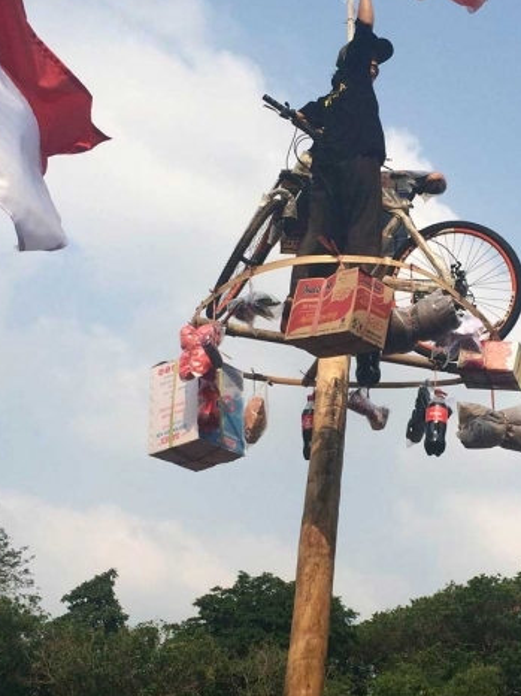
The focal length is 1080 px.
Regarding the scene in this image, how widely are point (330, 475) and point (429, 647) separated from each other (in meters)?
39.6

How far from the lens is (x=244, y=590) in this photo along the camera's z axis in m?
41.2

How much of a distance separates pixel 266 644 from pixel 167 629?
3525 millimetres

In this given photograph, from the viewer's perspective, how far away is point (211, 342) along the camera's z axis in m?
9.22

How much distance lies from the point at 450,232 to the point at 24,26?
16.9ft

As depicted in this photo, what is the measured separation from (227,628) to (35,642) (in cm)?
972

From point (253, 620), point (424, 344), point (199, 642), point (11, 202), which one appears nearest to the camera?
point (11, 202)

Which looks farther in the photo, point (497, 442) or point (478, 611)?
point (478, 611)

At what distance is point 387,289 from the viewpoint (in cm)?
810

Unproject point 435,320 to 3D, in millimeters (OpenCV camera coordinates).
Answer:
(1415, -224, 8664)

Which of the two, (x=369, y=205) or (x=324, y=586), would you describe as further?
(x=369, y=205)

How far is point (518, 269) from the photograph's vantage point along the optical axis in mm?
10469

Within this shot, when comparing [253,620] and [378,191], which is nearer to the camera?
[378,191]

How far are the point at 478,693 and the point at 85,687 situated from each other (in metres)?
14.0

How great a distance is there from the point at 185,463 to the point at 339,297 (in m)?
2.59

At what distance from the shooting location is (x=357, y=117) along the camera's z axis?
378 inches

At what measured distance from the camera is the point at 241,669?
104 ft

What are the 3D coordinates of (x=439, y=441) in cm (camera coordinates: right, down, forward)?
(162, 84, 959)

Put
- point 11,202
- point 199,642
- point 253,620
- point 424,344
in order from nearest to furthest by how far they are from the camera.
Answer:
point 11,202 → point 424,344 → point 199,642 → point 253,620

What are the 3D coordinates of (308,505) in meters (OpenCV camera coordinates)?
(0.35, 1.14, 7.74)

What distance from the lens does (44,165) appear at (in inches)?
287

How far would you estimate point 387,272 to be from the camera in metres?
9.63

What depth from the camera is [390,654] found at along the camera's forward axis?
45.6 meters
